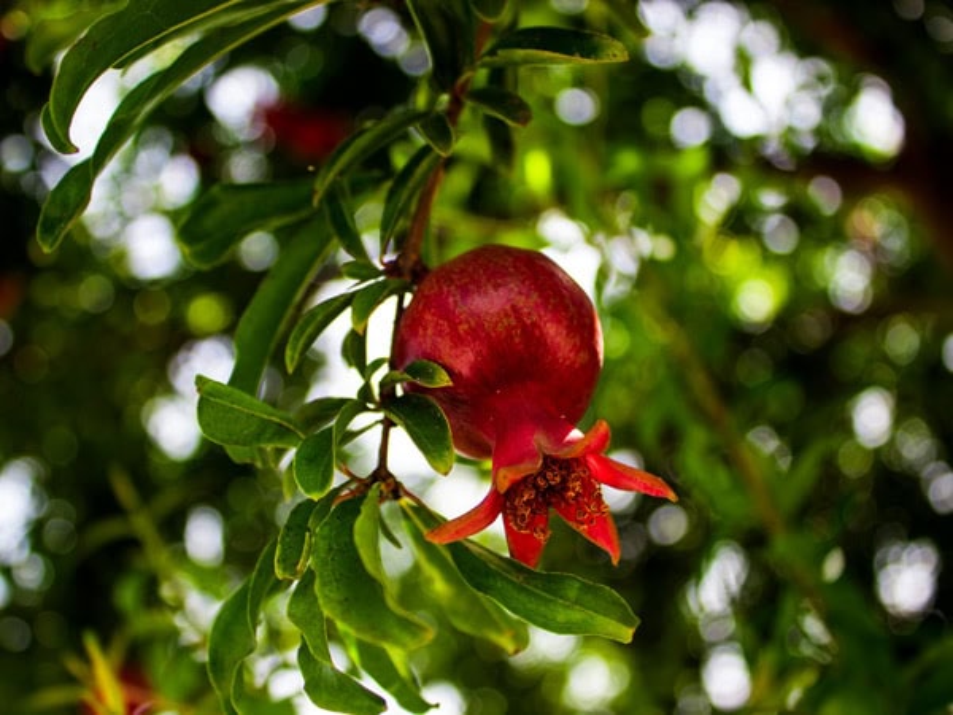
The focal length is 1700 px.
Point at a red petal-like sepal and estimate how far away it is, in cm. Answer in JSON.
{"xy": [628, 477], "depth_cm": 34.5}
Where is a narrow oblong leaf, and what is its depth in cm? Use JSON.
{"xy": [539, 590], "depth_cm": 35.0}
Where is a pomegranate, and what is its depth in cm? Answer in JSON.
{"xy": [521, 394], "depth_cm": 35.2}
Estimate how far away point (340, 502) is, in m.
0.353
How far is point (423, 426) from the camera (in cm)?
34.2
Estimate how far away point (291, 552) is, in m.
0.341
